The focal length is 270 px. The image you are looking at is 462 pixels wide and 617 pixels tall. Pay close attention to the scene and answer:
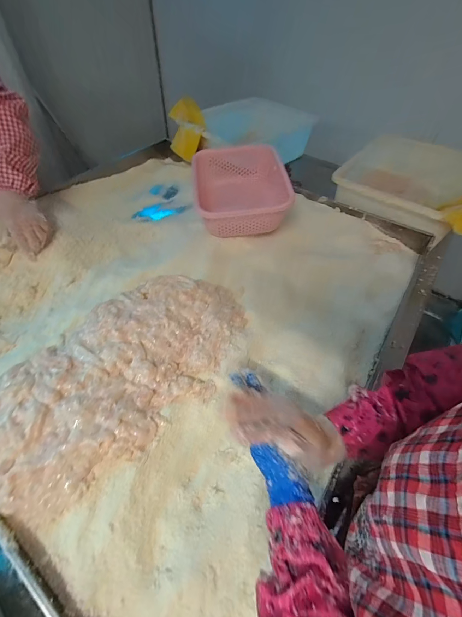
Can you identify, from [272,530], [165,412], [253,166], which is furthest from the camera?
[253,166]

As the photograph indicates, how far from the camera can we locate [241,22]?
72.2cm

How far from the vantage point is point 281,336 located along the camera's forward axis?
582mm

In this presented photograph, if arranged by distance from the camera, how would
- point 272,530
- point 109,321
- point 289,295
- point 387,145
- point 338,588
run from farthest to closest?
point 387,145
point 289,295
point 109,321
point 272,530
point 338,588

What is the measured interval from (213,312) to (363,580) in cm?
43.4

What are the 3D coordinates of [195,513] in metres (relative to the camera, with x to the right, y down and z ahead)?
(-0.051, 0.293, 0.390)

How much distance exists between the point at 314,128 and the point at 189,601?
1477mm

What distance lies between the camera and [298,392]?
1.606 ft

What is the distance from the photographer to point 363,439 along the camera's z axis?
320mm

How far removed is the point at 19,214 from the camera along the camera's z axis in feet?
2.089

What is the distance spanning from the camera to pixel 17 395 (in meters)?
0.416

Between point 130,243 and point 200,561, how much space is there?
736 millimetres

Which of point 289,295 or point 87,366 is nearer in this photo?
point 87,366

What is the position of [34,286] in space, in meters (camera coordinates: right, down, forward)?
(-0.473, -0.054, 0.656)

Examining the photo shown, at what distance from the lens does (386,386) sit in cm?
33.0

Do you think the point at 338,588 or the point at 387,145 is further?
the point at 387,145

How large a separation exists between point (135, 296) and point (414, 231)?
2.582ft

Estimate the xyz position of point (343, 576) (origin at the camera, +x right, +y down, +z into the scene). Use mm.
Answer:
(98, 234, 238)

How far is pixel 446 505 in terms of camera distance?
6.58 inches

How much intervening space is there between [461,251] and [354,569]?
218.6 cm

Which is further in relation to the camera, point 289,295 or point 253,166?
point 253,166

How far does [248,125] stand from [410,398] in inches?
55.42

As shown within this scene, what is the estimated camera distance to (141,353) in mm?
492
